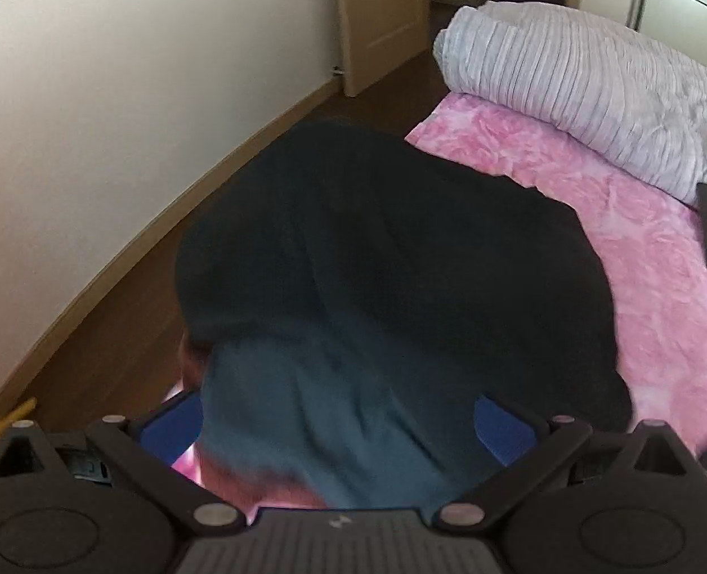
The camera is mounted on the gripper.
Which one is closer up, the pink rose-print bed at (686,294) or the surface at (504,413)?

The surface at (504,413), it seems.

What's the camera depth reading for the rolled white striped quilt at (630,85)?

23.7 inches from the camera.

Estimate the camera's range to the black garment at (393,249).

Close to 14.1 inches.

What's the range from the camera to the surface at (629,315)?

Around 17.8 inches.

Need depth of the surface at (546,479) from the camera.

Around 2.7 inches.

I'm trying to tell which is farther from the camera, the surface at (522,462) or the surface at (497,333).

Farther: the surface at (497,333)

